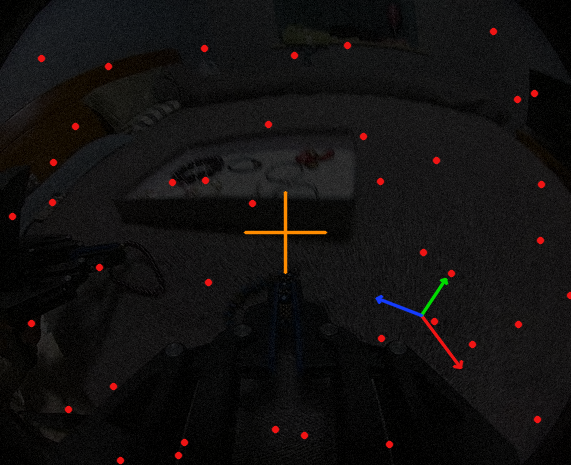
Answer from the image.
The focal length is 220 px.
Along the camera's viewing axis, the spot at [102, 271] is 18.9 cm out.
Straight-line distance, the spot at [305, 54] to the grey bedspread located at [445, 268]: 236.5 cm.
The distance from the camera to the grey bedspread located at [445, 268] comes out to 12.9 cm.
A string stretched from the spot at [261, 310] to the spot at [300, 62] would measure 241.3 cm.
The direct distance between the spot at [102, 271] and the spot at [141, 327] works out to 10.6 cm.
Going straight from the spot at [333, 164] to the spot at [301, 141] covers 7.4 cm.
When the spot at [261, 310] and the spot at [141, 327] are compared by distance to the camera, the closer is the spot at [261, 310].
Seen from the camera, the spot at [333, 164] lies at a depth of 26.0 cm.
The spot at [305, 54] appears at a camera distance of 164.0 cm.
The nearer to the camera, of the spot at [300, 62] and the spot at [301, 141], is the spot at [301, 141].
